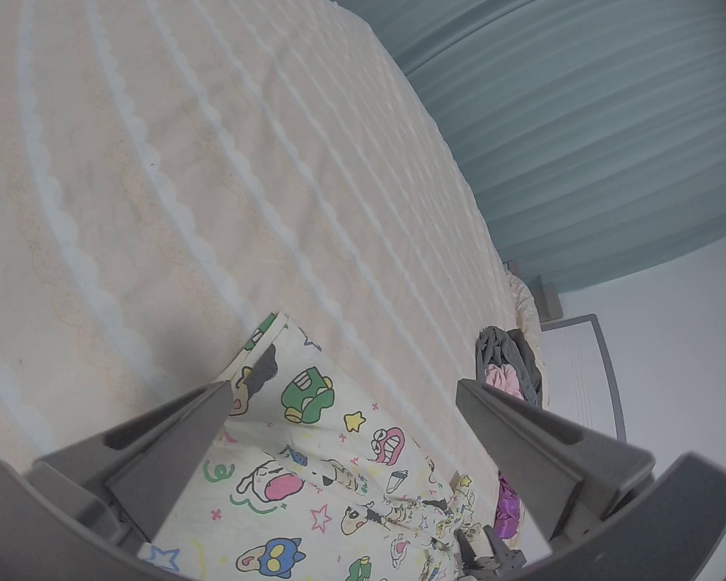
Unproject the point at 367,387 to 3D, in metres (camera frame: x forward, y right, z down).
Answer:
(0.259, 0.006, 0.103)

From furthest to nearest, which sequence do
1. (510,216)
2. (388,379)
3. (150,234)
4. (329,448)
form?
(510,216), (388,379), (329,448), (150,234)

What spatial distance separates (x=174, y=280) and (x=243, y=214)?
3.24 inches

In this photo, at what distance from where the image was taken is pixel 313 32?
0.369 meters

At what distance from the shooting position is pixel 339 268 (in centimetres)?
27.1

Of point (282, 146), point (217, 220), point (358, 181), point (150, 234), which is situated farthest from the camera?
point (358, 181)

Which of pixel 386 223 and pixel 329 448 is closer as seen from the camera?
pixel 329 448

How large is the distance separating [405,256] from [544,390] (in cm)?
114.7

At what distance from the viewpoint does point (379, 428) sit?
0.250m

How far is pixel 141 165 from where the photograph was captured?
0.127m

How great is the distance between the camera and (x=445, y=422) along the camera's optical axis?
38.6 centimetres

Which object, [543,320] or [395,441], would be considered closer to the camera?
[395,441]

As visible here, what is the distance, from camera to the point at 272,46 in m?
0.259

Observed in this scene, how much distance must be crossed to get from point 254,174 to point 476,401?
24.1 centimetres

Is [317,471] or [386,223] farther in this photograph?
[386,223]

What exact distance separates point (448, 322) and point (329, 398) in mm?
322

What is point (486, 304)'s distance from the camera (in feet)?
2.460

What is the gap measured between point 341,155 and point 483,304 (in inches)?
23.96

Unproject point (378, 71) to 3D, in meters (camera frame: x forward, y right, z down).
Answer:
(0.602, 0.060, -0.668)

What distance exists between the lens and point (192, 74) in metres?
0.160

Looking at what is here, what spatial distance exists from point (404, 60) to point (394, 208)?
4.141ft

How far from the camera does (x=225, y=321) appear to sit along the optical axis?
0.540ft

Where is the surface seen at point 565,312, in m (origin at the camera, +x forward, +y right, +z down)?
(1.430, 1.355, 0.174)
